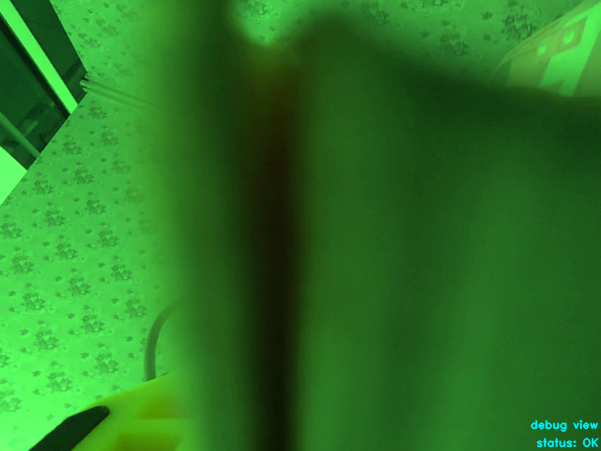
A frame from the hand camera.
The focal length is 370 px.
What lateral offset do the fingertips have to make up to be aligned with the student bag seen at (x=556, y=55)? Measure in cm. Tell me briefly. Approximately 25.1 cm to the right.
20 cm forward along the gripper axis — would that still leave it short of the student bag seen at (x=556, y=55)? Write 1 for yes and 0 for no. 1
